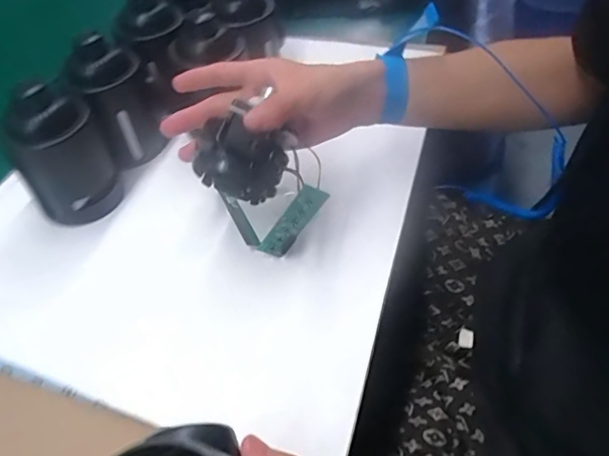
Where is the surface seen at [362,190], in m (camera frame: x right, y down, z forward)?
(0.054, -0.036, 0.451)

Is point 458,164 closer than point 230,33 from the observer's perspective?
No

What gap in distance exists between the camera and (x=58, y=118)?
15.08 inches

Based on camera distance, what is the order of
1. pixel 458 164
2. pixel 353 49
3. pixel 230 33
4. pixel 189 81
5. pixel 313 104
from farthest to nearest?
pixel 458 164 > pixel 353 49 > pixel 230 33 > pixel 189 81 > pixel 313 104

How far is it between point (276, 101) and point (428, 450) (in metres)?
0.31

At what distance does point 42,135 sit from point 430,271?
0.39 meters

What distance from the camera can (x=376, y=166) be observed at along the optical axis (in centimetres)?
47.3

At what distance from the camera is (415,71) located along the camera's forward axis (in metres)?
0.40

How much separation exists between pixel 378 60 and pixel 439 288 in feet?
0.79

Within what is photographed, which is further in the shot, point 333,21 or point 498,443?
point 333,21

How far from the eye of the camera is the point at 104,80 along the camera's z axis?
0.42 metres

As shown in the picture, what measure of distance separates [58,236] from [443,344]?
377 mm

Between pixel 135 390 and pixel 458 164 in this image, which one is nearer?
pixel 135 390

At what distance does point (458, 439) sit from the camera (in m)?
0.40

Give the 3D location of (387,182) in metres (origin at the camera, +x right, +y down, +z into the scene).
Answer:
(0.079, -0.044, 0.460)

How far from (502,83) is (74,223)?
39.9 cm

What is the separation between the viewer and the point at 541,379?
1.208 feet

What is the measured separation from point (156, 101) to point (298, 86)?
191mm

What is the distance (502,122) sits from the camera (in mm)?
430

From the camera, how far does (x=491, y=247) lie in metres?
0.48

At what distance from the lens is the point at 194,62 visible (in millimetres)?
442

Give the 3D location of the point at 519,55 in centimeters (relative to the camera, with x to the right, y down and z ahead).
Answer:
(18.6, -15.0, 41.6)

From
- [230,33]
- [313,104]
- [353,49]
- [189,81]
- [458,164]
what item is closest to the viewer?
[313,104]
